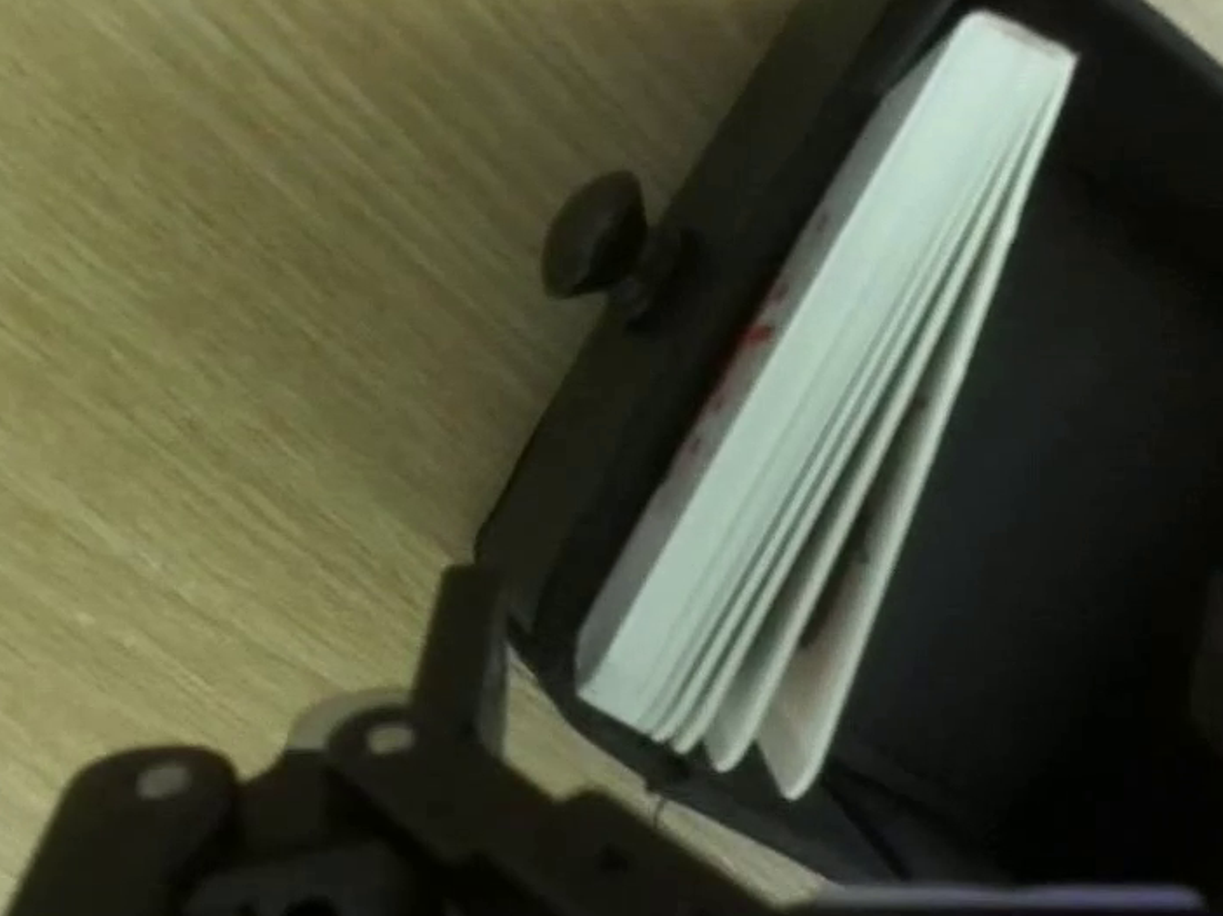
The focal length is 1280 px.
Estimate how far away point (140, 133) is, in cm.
21.6
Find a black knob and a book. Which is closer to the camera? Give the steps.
Black knob: at (594, 237), depth ≈ 20.0 cm
Book: at (734, 612), depth ≈ 14.9 cm
Compare the depths: 14.9 < 20.0
Closer to the camera: book
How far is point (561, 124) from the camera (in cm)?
23.4
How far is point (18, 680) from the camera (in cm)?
22.8
